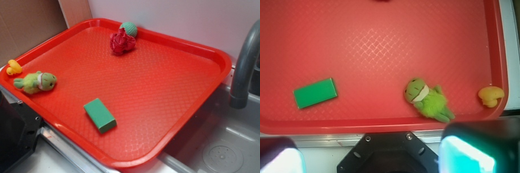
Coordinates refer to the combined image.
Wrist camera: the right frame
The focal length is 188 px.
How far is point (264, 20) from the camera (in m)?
0.289
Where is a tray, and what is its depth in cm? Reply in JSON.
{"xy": [269, 13], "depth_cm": 29.0}
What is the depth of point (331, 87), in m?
0.277
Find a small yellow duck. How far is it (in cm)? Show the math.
Location: (491, 96)
Edge pixels: (482, 101), (502, 89)
Size in pixels = √((502 - 482)² + (101 - 89)²) = 23 px
Real size ≈ 3.5 cm
Depth = focal length · real size / size in pixels = 188 · 3.5 / 23 = 28.6 cm
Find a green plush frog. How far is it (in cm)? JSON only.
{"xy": [427, 99], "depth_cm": 26.8}
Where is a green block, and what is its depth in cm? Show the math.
Location: (315, 92)
Edge pixels: (295, 100), (335, 86)
Size in pixels = √((335 - 295)² + (100 - 86)²) = 42 px
Real size ≈ 6.3 cm
Depth = focal length · real size / size in pixels = 188 · 6.3 / 42 = 28.2 cm
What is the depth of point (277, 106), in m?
0.282
